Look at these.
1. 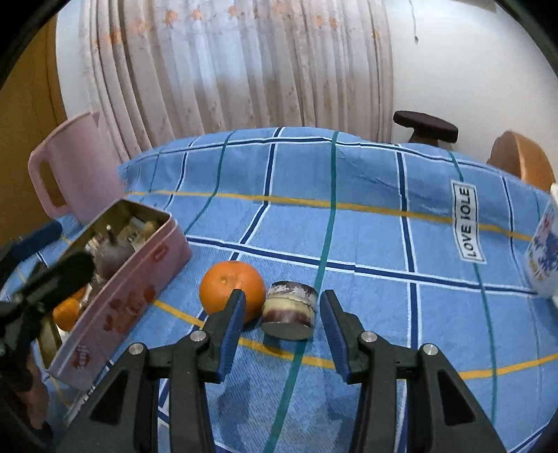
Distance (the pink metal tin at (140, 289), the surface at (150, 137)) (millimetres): 959
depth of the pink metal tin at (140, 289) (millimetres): 149
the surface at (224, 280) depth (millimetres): 133
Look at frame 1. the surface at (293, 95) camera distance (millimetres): 1051
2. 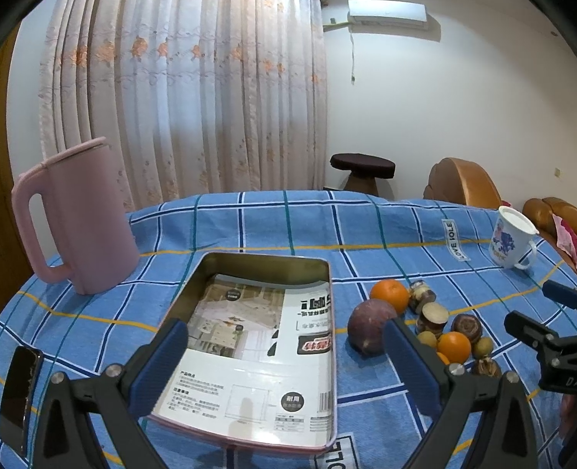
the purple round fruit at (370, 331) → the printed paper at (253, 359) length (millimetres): 110
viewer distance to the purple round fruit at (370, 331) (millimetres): 182
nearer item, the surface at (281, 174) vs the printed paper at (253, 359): printed paper at (253, 359)
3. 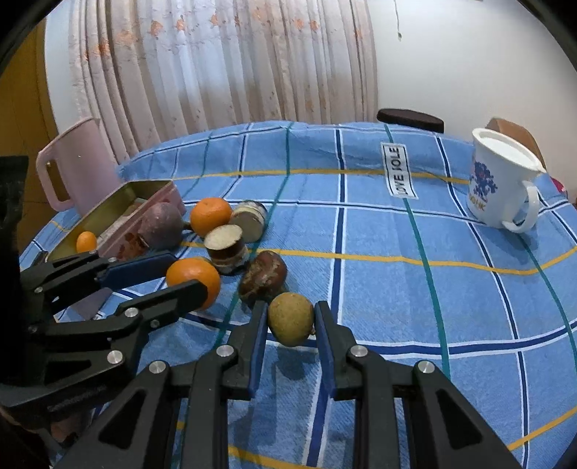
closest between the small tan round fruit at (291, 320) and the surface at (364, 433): surface at (364, 433)
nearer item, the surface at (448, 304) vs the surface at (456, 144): surface at (448, 304)
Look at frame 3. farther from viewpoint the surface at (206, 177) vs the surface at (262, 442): surface at (206, 177)
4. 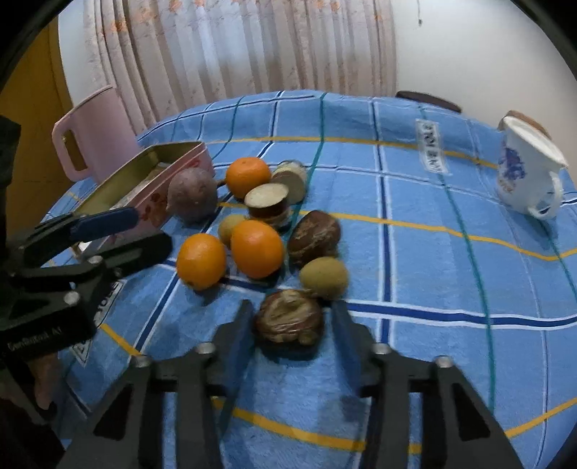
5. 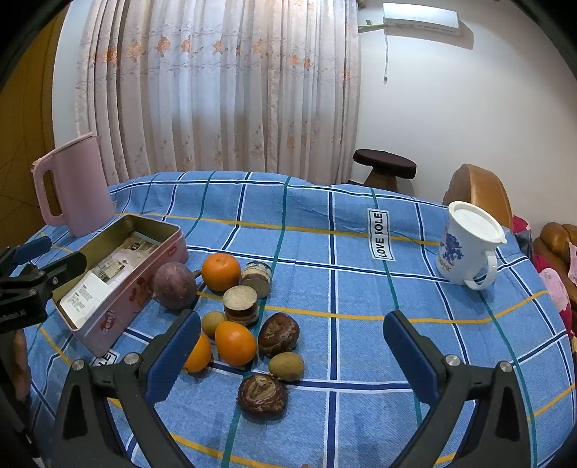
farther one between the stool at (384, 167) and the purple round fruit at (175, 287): stool
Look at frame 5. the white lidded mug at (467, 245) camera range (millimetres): 220
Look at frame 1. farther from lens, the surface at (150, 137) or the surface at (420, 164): surface at (150, 137)
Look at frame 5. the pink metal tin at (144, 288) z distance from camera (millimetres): 216
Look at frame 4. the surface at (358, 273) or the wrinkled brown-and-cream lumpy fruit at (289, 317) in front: wrinkled brown-and-cream lumpy fruit at (289, 317)
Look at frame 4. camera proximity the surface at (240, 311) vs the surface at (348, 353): surface at (348, 353)
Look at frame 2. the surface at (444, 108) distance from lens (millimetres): 1777
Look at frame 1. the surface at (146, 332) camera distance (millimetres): 141
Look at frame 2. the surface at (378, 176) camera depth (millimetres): 1930
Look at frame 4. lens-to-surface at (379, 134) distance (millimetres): 256
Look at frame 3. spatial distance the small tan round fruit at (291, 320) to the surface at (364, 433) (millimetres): 67
